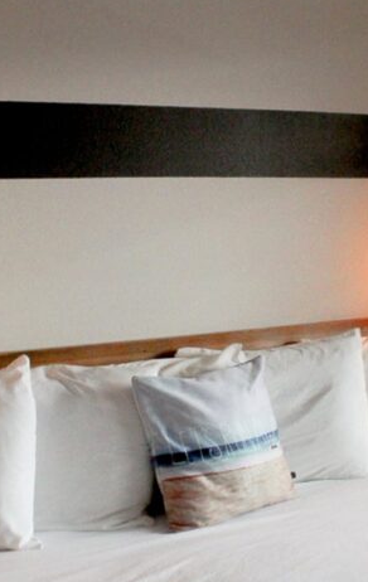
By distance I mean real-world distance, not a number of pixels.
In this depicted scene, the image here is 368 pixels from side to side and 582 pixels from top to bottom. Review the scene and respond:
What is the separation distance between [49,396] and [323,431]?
0.80 m

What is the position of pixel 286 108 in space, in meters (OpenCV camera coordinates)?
(0.33, -0.59, 3.00)

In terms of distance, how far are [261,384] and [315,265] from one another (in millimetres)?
687

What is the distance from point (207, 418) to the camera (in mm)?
2356

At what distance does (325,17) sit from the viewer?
3.04m

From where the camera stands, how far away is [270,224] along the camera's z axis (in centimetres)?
299

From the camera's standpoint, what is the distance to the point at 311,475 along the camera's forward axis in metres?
2.64

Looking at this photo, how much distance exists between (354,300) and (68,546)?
1403 millimetres

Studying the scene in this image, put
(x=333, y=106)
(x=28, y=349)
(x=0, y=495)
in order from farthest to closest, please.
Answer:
1. (x=333, y=106)
2. (x=28, y=349)
3. (x=0, y=495)

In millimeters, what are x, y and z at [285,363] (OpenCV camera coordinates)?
(299, 214, 2734)

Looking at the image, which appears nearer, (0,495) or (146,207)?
(0,495)

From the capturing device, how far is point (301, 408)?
2674mm

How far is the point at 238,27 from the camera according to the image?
2888mm

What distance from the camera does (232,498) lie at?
233cm

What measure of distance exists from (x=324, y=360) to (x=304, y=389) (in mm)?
115

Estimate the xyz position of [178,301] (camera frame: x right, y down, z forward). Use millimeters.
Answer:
(-17, 33, 2838)

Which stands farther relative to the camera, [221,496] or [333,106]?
[333,106]

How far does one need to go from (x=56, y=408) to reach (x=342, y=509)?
30.9 inches

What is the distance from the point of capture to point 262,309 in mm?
2985

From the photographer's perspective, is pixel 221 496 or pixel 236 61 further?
pixel 236 61

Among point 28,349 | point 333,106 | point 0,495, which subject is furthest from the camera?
point 333,106

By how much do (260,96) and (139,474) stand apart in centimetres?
127

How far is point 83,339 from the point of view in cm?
269
